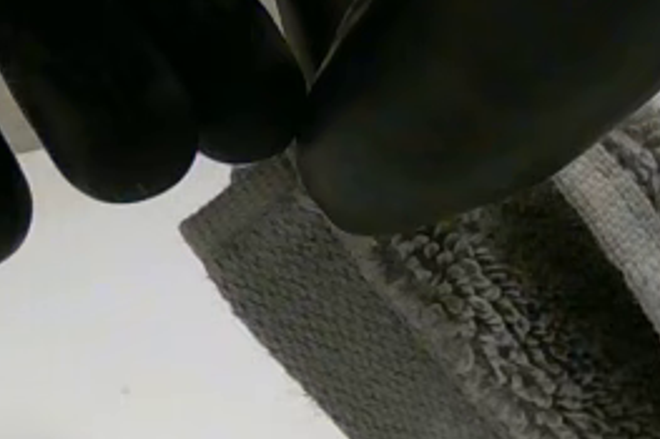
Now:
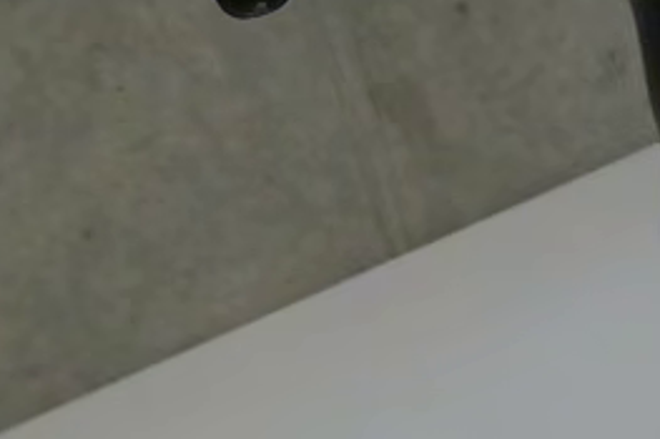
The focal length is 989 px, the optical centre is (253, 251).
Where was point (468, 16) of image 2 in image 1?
out of view
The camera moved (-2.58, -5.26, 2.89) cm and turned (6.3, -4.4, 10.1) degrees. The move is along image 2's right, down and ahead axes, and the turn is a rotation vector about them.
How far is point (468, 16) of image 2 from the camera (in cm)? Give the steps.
Match in image 1: out of view, so can't triangulate
Estimated depth ≈ 71.2 cm
